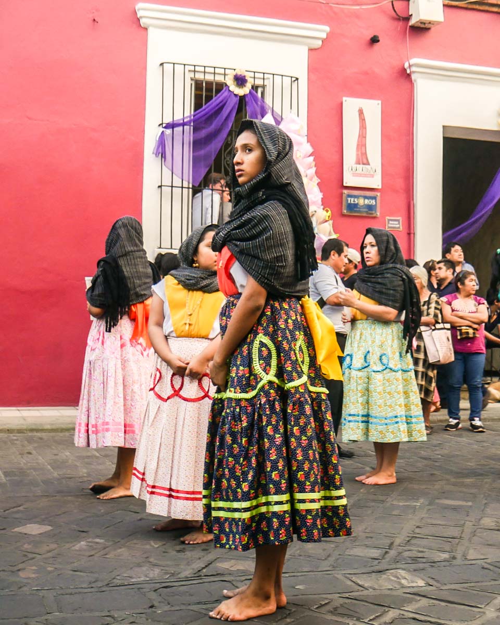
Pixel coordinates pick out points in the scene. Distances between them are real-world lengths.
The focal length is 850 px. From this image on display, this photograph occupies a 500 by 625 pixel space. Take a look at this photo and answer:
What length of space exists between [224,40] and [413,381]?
6.46 m

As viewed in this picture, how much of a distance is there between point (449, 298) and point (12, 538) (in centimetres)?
648

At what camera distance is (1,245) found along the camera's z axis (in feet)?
34.0

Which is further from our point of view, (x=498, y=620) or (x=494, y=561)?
(x=494, y=561)

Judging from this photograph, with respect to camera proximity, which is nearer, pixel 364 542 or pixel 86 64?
pixel 364 542

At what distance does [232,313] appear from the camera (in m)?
3.65

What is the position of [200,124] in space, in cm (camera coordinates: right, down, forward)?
(-65, -246, 1120)

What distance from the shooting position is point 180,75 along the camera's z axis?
36.6 feet

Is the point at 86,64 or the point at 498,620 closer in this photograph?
the point at 498,620

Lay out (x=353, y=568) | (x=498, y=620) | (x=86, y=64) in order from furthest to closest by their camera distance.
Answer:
(x=86, y=64) → (x=353, y=568) → (x=498, y=620)

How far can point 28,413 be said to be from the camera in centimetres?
994

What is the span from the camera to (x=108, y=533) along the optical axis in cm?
493

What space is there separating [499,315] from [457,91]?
514 centimetres

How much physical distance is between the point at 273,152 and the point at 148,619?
6.45 feet

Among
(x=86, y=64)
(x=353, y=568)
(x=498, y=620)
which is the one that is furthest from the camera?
(x=86, y=64)

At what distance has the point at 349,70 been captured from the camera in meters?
12.0

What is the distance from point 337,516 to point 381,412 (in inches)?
118

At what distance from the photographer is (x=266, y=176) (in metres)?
3.58

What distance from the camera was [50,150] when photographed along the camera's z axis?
34.7 ft

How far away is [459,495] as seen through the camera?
239 inches

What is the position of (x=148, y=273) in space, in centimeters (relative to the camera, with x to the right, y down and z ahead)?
(-73, -28, 618)

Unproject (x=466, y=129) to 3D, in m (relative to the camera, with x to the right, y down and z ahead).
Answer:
(3.17, -2.68, 12.50)

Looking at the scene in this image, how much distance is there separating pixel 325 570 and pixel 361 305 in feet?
9.05
